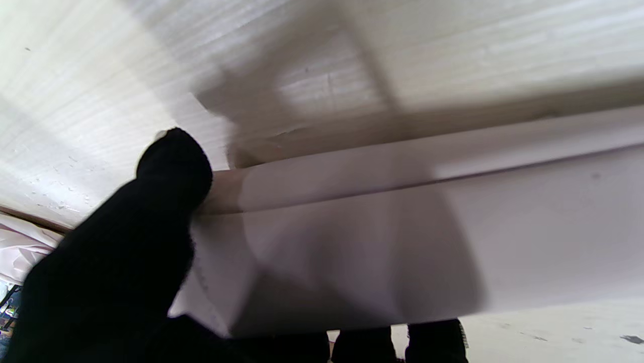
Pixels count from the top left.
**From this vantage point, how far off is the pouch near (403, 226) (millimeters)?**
83 millimeters

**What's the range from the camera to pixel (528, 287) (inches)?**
3.3 inches

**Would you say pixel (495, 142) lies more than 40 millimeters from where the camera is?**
Yes

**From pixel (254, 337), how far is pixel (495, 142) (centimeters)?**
10.0 centimeters

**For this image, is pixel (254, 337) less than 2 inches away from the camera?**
No

